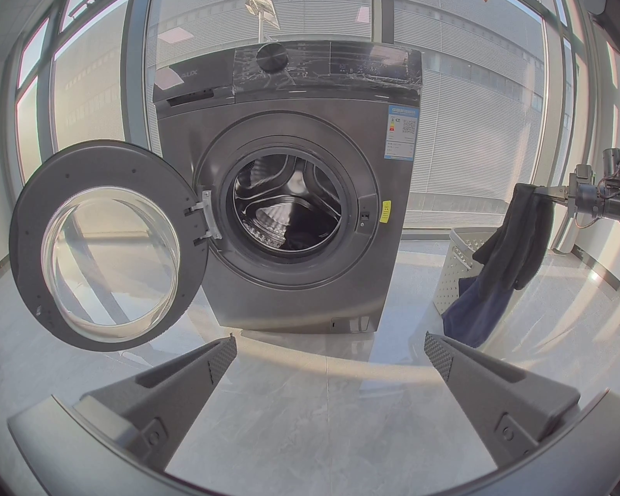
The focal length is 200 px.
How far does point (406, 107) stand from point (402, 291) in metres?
0.78

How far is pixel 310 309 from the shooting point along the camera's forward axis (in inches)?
24.67

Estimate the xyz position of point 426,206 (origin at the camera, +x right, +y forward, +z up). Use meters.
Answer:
(0.801, 1.239, 0.285)

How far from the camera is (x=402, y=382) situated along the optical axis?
1.717 feet

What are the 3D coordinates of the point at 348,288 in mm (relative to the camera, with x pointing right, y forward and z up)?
(109, 569, -118)

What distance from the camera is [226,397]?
0.51 m

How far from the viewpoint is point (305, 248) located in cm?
60.5

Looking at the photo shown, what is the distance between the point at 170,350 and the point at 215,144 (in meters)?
0.73

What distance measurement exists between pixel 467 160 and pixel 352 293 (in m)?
1.27

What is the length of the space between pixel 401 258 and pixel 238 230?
921 millimetres

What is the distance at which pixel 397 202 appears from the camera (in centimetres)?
42.4

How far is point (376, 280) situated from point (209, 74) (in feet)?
2.10

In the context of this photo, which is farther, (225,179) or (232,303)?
(232,303)

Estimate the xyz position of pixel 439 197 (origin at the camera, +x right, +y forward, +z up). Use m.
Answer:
(0.894, 1.198, 0.346)

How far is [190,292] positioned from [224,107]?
1.438 ft

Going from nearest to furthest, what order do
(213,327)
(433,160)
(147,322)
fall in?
(147,322)
(213,327)
(433,160)

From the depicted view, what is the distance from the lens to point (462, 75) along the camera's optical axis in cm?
75.5

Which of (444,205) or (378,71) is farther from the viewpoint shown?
(444,205)

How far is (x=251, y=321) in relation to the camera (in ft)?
2.24

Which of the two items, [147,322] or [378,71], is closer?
[378,71]

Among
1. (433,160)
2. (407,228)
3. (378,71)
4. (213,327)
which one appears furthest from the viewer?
(407,228)

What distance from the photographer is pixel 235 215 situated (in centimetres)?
53.8

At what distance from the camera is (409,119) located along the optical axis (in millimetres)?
328
